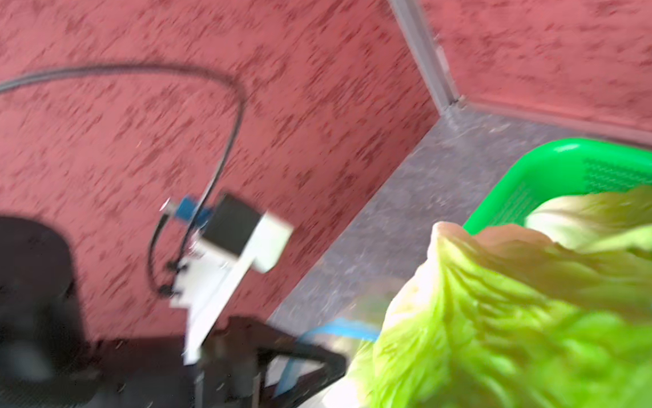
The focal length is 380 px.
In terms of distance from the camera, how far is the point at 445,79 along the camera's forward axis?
0.793 meters

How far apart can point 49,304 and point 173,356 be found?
3.03 inches

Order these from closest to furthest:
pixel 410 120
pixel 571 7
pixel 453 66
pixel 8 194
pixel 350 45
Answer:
1. pixel 571 7
2. pixel 8 194
3. pixel 350 45
4. pixel 453 66
5. pixel 410 120

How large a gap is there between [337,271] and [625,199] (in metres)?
0.459

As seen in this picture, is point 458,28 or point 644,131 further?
point 458,28

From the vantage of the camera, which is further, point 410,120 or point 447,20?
point 410,120

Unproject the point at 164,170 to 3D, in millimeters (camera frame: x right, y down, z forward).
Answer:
(-232, -43, 627)

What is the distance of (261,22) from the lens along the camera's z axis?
632 mm

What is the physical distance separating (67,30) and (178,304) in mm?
439

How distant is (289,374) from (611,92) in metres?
0.564

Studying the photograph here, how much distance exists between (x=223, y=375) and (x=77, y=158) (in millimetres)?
472

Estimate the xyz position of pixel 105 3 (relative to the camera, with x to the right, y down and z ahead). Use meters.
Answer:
(-0.263, -0.226, 0.546)

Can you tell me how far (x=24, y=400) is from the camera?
0.191 meters

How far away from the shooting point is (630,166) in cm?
37.5

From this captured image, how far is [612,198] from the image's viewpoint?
36.3 centimetres

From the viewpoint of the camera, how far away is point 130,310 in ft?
2.169

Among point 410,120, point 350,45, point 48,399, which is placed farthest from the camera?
point 410,120

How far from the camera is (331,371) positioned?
0.906ft

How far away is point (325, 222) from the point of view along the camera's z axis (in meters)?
0.790

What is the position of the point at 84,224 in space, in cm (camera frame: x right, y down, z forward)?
(-32.8, 3.1, 60.0)

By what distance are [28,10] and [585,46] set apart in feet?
2.261

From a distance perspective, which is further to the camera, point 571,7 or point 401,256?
point 401,256

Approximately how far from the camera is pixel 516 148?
0.613 m
